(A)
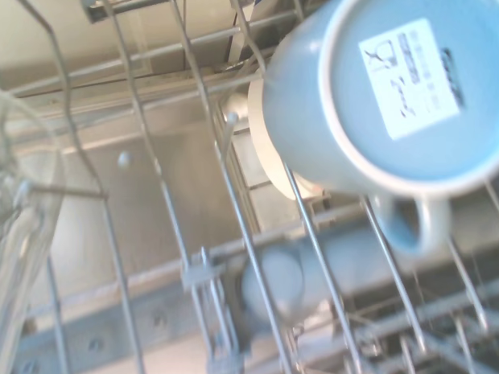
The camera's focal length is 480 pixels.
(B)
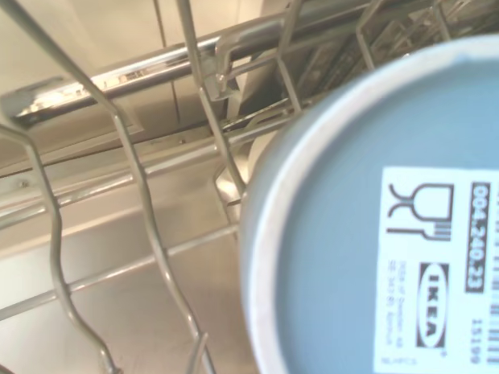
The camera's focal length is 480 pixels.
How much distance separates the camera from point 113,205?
0.474 m

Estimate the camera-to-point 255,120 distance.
0.503 m

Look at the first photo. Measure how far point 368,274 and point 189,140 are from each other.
0.386 m

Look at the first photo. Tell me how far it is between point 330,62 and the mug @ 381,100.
0.022 m

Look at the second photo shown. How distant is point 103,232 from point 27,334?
0.110 m

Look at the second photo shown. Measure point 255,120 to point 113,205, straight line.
0.167 m

